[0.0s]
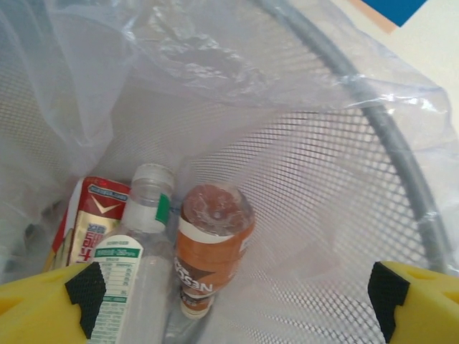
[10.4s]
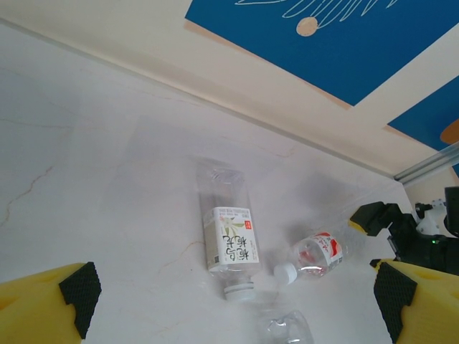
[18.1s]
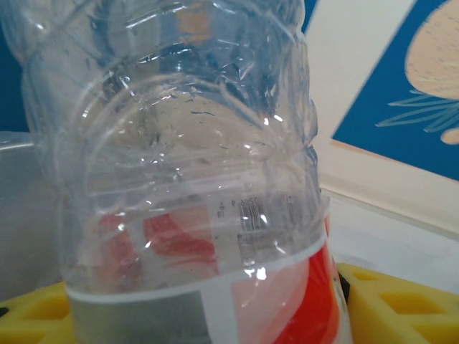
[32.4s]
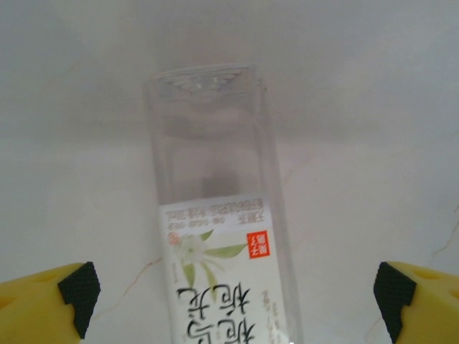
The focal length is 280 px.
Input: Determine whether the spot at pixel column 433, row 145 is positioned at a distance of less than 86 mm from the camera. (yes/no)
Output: No.
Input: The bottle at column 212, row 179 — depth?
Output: 192 mm.
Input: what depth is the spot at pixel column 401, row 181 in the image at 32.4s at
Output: 198 mm.
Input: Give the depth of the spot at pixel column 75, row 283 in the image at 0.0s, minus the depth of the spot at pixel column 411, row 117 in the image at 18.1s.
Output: -414 mm.
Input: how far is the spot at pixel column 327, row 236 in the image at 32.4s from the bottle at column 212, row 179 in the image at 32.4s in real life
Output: 88 mm.
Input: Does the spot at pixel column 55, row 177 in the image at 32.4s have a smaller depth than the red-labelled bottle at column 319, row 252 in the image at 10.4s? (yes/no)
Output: Yes.
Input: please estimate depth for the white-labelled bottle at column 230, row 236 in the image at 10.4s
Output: 384 mm.
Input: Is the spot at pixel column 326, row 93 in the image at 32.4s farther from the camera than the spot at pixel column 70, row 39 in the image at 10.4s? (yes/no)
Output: No.
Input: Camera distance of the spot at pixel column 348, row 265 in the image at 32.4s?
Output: 192 mm.
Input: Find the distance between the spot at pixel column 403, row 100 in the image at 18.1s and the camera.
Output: 477 mm.
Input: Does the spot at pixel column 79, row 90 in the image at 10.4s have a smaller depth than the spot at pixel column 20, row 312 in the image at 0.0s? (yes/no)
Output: No.
